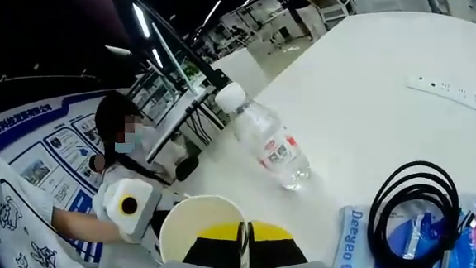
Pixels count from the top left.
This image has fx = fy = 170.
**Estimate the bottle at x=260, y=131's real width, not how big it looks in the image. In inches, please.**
Something like 2.0 in.

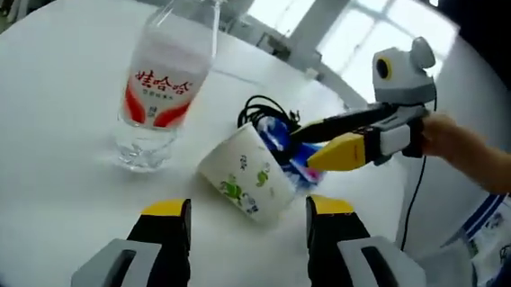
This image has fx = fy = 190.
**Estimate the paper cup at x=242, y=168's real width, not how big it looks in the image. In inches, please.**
Something like 2.2 in.

